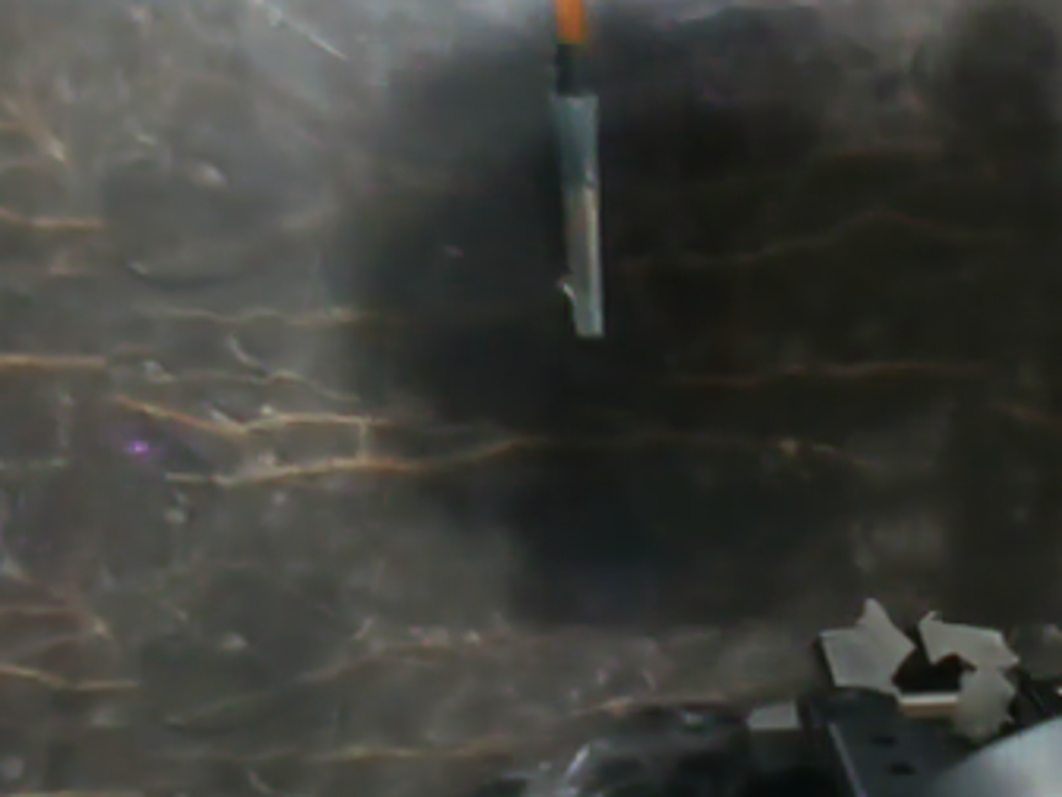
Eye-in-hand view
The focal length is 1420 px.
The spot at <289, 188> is 0 mm above the tabletop.
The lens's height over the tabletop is 396 mm.
